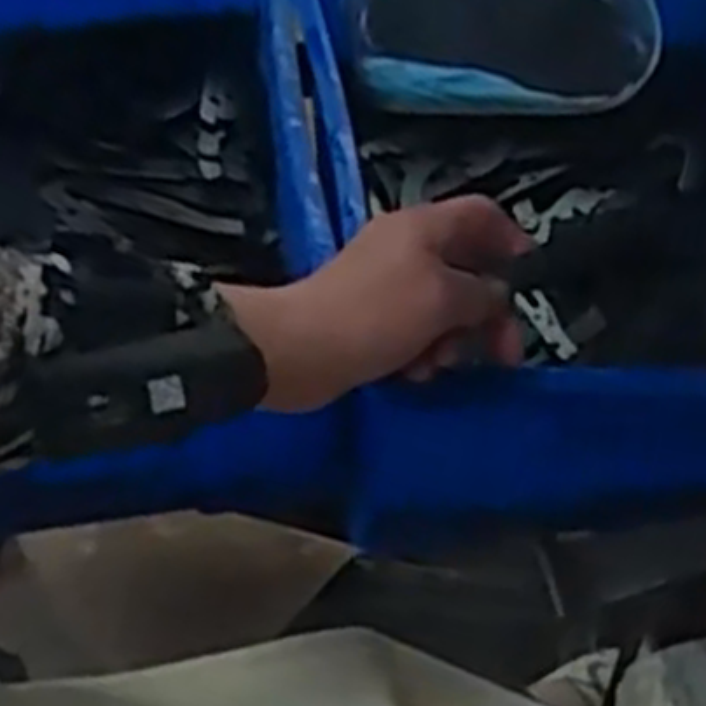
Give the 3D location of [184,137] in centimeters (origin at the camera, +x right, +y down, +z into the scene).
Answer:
(-10.3, -13.3, 83.3)

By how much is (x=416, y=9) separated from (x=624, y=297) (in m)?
0.223

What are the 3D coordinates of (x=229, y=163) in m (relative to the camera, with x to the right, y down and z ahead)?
(-0.073, -0.114, 0.807)

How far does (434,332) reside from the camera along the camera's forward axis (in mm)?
529

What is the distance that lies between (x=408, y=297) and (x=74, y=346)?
131 mm

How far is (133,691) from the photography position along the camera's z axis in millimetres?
524

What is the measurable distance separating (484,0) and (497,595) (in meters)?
0.554

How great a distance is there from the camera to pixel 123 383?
0.435 meters

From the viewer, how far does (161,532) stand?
120.5 cm

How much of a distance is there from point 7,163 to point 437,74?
0.275 meters

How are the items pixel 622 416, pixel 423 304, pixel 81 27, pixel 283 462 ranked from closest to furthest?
pixel 423 304
pixel 622 416
pixel 283 462
pixel 81 27

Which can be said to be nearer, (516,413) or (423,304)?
(423,304)

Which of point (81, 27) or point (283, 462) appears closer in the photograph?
point (283, 462)

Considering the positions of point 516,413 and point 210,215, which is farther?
point 210,215

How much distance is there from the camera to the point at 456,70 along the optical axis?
32.47 inches

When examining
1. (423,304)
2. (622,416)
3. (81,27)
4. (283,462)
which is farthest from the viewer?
(81,27)

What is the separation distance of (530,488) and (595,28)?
0.333m

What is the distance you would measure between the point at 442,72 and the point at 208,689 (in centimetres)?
43.6

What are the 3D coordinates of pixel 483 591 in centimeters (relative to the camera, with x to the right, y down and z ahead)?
(11.4, 20.9, 116.2)

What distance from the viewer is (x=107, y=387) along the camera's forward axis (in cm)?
43.4

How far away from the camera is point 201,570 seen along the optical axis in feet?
3.985

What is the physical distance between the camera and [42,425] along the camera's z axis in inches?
17.30

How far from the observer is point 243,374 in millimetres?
446
